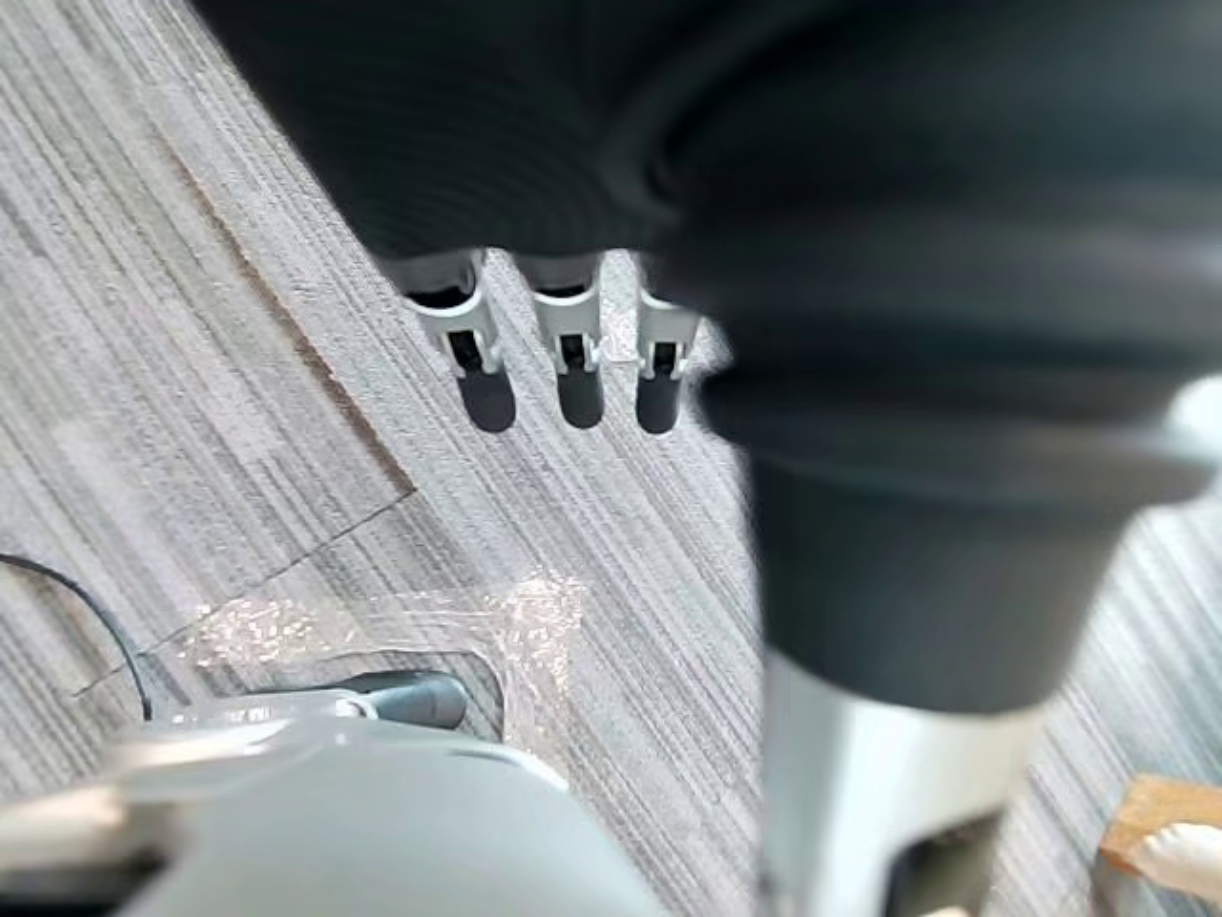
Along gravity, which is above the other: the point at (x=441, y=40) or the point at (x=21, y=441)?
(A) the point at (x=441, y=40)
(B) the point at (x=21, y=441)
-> A
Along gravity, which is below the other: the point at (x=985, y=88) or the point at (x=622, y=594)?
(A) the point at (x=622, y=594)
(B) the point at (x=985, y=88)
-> A
